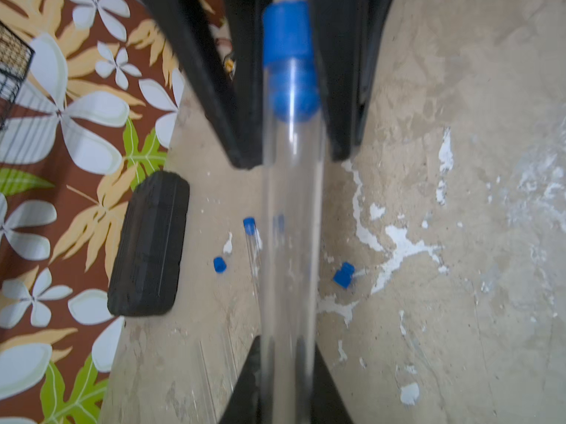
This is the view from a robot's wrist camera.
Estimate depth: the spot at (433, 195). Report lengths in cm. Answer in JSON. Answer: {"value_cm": 21.8}
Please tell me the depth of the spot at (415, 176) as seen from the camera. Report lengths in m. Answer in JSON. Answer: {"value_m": 0.233}
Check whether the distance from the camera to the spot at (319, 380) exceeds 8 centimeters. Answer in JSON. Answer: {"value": false}
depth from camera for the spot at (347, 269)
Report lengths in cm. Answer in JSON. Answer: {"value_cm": 24.1}
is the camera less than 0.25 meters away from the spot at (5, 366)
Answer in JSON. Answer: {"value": false}
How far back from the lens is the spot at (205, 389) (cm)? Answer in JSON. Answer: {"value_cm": 33.1}
